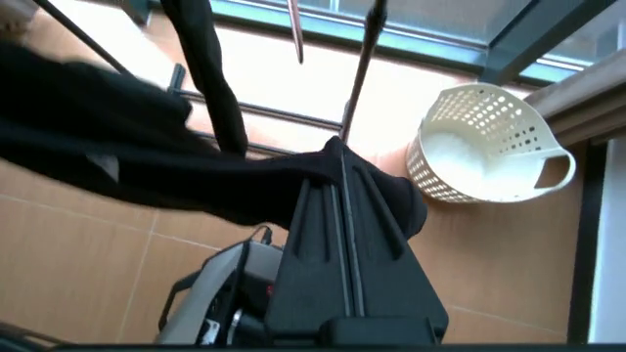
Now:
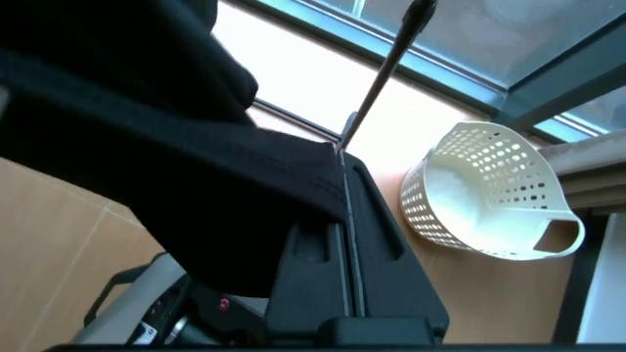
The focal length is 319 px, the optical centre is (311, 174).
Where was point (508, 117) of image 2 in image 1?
[493, 71]
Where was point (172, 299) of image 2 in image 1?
[226, 296]
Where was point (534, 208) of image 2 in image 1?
[530, 151]
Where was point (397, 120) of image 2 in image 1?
[390, 97]
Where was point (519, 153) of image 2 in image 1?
[506, 104]
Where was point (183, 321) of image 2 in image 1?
[239, 312]
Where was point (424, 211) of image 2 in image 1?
[429, 175]
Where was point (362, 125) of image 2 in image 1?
[357, 108]
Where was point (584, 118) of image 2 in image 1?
[567, 56]
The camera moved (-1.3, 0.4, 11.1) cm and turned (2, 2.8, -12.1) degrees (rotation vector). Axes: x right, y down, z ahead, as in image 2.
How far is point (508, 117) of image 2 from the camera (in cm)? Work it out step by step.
In image 1: (493, 71)
Lens distortion: small
Corrected for the turn = (493, 71) rotated by (-2, -2.8, 12.1) degrees = (487, 123)
Disparity in x = 487 − 508 = -21 px
Pixels from centre = 487 − 311 = 176 px
Depth = (focal length × move right − pixels from centre × move ahead) ÷ disparity = (319 × (-1.3) − 176 × 11.1) ÷ (-21) = (-414.7 − 1953.6) ÷ (-21) = -2368.3 ÷ (-21) = 112.8 cm
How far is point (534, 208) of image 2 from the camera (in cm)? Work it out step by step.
In image 1: (530, 151)
Lens distortion: small
Corrected for the turn = (530, 151) rotated by (-2, -2.8, 12.1) degrees = (507, 206)
Disparity in x = 507 − 534 = -27 px
Pixels from centre = 507 − 311 = 196 px
Depth = (focal length × move right − pixels from centre × move ahead) ÷ disparity = (319 × (-1.3) − 196 × 11.1) ÷ (-27) = (-414.7 − 2175.6) ÷ (-27) = -2590.3 ÷ (-27) = 95.9 cm
